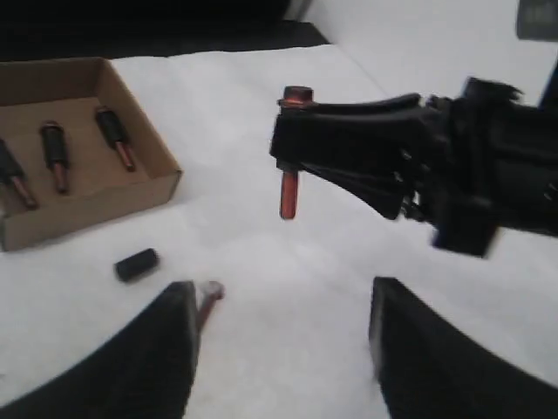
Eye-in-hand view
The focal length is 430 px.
### Which is at a greater distance from the camera, the spot at (x=217, y=135) or the spot at (x=541, y=384)? Reply in plain English.
Comparing how far the spot at (x=217, y=135) and the spot at (x=541, y=384) are from the camera, the farther is the spot at (x=217, y=135).

### How far do you reckon the spot at (x=9, y=15) is from the spot at (x=476, y=34)? Reply in plain English.
The spot at (x=9, y=15) and the spot at (x=476, y=34) are 590 millimeters apart.

### If I'm looking through this camera, how far away is the spot at (x=9, y=15)? Reply in plain English.
Along the camera's viewing axis, the spot at (x=9, y=15) is 469 millimeters out.

